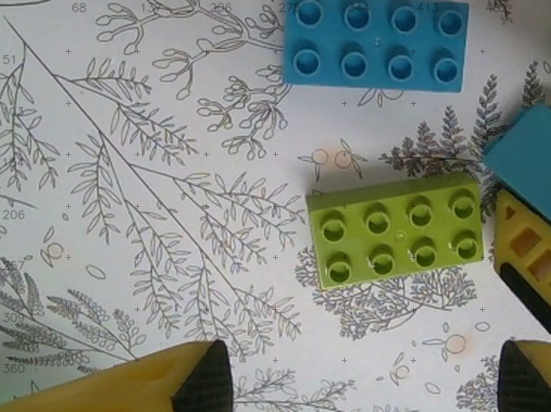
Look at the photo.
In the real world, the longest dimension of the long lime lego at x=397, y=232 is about 6.3 centimetres.
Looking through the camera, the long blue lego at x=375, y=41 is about 19.9 centimetres away.
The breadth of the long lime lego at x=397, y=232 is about 3.5 centimetres.
